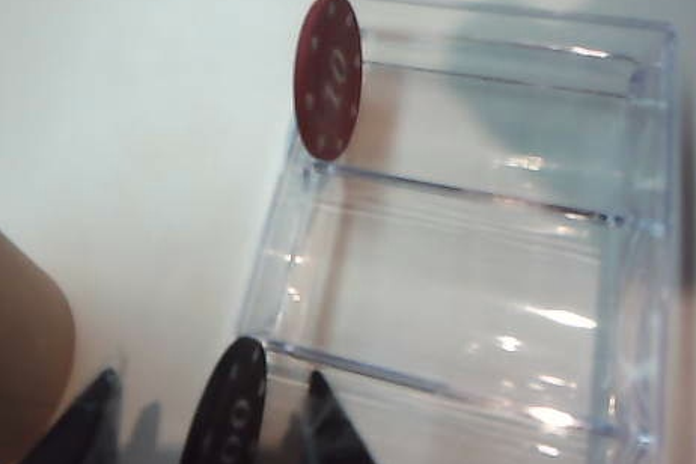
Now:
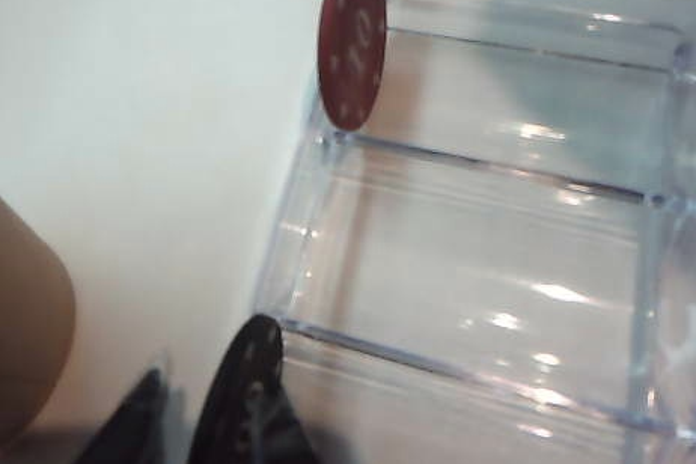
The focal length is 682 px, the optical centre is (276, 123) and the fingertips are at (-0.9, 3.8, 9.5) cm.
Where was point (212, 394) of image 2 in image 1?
[199, 412]
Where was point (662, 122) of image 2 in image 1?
[620, 146]
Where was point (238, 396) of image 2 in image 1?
[224, 414]
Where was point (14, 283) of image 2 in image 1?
[15, 312]
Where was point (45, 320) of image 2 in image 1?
[46, 345]
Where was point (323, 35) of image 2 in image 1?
[298, 75]
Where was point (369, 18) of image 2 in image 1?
[344, 56]
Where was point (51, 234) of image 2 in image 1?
[49, 261]
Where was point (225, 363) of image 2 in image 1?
[211, 383]
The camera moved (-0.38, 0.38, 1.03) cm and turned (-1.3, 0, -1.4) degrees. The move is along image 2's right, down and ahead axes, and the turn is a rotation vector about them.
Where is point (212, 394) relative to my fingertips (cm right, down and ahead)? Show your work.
Same point in image 1: (199, 412)
Lens distortion: small, but the shift is too small to rely on once the turn is undone
Depth ≈ 10.1 cm
Right of the camera = (x - centre x) × depth / focal length = (212 - 276) × 10.1 / 682 = -0.9 cm
Down from the camera = (y - centre y) × depth / focal length = (394 - 123) × 10.1 / 682 = 4.0 cm
Offset = (right, down, depth) - fingertips = (-0.9, 4.0, 10.1) - (-0.9, 3.8, 9.5) = (0.0, 0.2, 0.6) cm
Would closing now pinch that exact spot? yes
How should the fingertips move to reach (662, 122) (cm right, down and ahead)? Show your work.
Same point in image 1: (620, 146)
Lens distortion: small
Corrected for the turn = (620, 146) rotated by (1.3, 0, 1.4) degrees = (619, 139)
Shift in x = 619 - 662 = -43 px
Pixels from centre = 619 - 276 = 343 px
Depth = (focal length × move right - pixels from centre × move ahead) / shift = (682 × (-0.38) - 343 × 1.03) / (-43) = (-259.16 - 353.29) / (-43) = -612.45 / (-43) = 14.2 cm
Right of the camera = (x - centre x) × depth / focal length = (662 - 276) × 14.2 / 682 = 8.0 cm
Down from the camera = (y - centre y) × depth / focal length = (122 - 123) × 14.2 / 682 = 0.0 cm
Offset = (right, down, depth) - fingertips = (8.0, 0.0, 14.2) - (-0.9, 3.8, 9.5) = (8.9, -3.8, 4.7) cm
Would closing now pinch that exact spot? no
